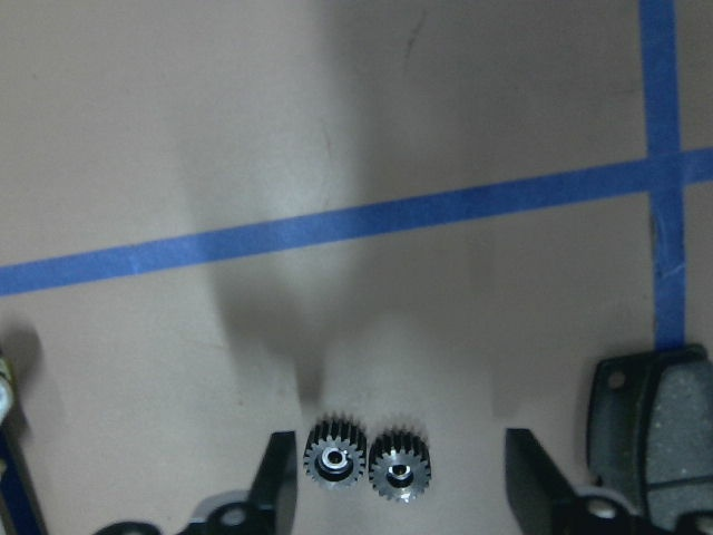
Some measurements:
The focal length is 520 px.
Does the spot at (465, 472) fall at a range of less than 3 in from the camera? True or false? false
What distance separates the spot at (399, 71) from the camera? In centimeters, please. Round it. 15 cm
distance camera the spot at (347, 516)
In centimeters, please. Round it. 19 cm
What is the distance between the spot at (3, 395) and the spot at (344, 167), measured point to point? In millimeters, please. 126 mm
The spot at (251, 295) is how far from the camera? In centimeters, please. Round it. 17 cm
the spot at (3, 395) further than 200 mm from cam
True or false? false
